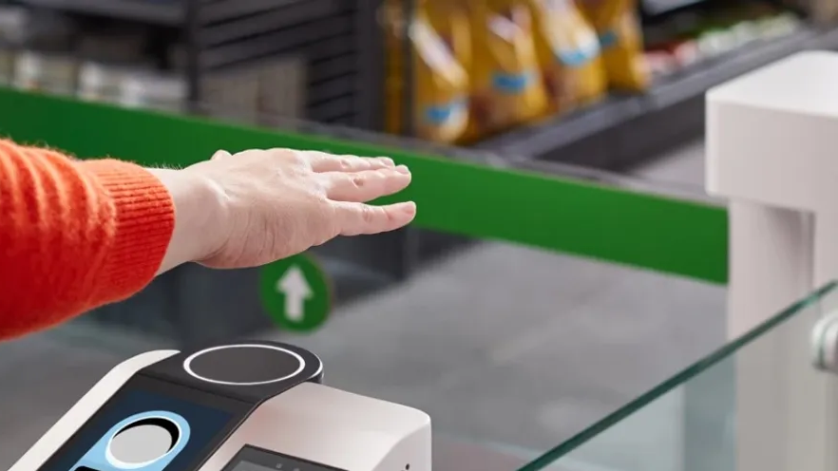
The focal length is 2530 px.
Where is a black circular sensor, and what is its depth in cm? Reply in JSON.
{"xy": [244, 364], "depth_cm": 187.2}
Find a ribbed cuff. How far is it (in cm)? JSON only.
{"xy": [133, 225], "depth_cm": 172.7}
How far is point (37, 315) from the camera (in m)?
1.701
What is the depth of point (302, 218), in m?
1.838
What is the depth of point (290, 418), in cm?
179.8
